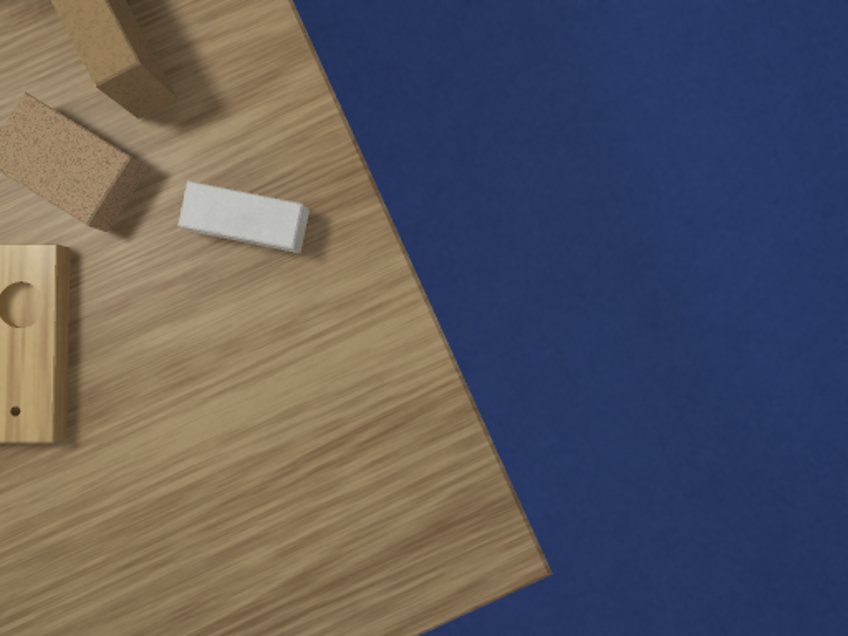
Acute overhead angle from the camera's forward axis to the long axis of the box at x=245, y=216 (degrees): 75°
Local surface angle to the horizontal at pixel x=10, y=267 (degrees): 0°
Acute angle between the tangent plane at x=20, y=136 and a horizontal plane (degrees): 0°
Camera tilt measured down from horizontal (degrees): 88°
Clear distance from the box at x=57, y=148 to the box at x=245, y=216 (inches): 1.0 in
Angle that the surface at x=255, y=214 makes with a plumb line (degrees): 90°
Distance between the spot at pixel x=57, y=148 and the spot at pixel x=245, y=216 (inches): 3.4 in
